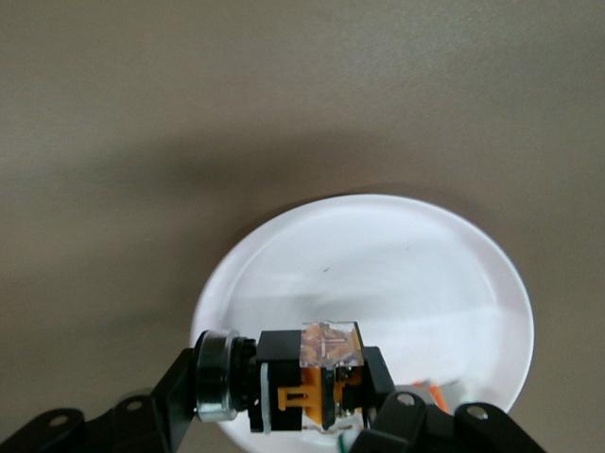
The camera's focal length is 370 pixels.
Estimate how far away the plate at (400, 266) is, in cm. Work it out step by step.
True size ≈ 16.4 cm
Opposite edges: (228, 254), (532, 323)
Size in pixels = √((532 − 228)² + (323 − 254)²) = 312 px
Depth = focal length × true size ÷ size in pixels = 370 × 16.4 ÷ 312 = 19.4 cm
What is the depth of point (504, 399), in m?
0.210
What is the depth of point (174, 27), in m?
0.172
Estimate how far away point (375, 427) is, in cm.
9.4
